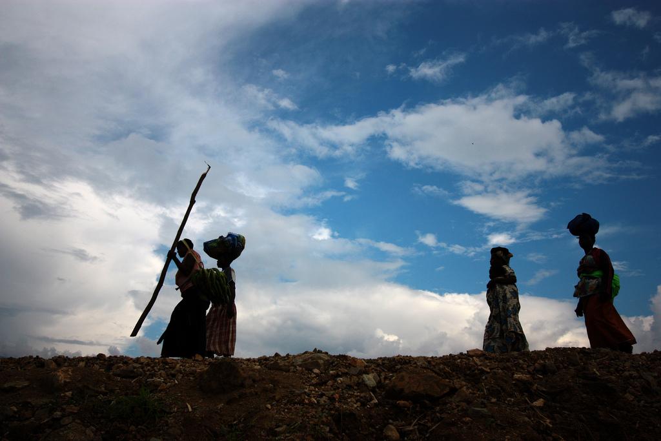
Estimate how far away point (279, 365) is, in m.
6.012
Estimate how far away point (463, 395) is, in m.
5.188
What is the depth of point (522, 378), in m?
5.707
